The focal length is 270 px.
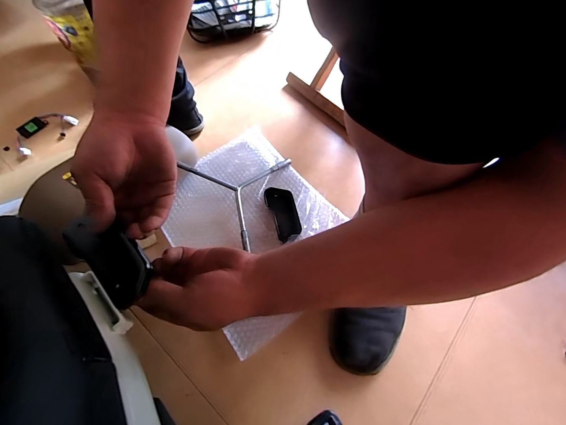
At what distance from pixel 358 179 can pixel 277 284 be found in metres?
0.381

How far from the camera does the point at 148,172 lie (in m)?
0.308

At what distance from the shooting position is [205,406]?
0.399 m

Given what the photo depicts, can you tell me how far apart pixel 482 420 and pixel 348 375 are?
7.51 inches

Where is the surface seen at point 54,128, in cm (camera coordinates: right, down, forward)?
(-57.4, -21.1, 68.6)

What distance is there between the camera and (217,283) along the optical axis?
0.277 m

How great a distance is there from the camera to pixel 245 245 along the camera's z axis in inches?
19.59

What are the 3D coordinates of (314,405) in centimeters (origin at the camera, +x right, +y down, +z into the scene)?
(4.4, 27.3, 38.7)

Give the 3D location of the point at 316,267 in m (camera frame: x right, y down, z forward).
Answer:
(0.032, 0.051, 0.254)

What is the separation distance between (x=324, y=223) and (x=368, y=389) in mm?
266

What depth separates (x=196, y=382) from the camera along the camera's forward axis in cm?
41.7

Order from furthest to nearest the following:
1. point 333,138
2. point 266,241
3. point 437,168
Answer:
point 333,138 > point 266,241 > point 437,168

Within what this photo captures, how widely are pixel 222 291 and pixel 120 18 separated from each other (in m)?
0.290

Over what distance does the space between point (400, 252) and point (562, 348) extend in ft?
1.449

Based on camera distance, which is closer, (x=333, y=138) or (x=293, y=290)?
(x=293, y=290)

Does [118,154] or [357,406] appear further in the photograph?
[357,406]

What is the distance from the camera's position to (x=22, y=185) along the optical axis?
589mm

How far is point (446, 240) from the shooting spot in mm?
185

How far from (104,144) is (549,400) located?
0.653m

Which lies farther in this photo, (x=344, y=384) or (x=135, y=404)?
(x=344, y=384)

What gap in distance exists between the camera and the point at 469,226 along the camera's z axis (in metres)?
0.176

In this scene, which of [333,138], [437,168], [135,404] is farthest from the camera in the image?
[333,138]

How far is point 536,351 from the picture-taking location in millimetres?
413
